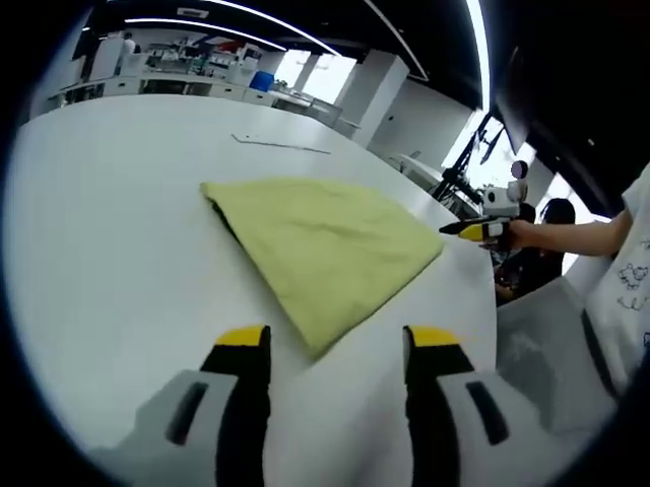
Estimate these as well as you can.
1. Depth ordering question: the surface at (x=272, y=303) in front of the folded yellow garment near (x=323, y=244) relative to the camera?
yes
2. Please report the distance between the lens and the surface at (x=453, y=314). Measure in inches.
That's 9.6 inches.
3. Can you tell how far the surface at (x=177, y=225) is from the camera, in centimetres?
It's roughly 15.4 centimetres from the lens.
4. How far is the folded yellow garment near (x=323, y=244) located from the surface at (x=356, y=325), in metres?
My estimate is 0.095 metres.
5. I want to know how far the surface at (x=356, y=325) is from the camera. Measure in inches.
Depth: 6.6 inches.
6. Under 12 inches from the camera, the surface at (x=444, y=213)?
no
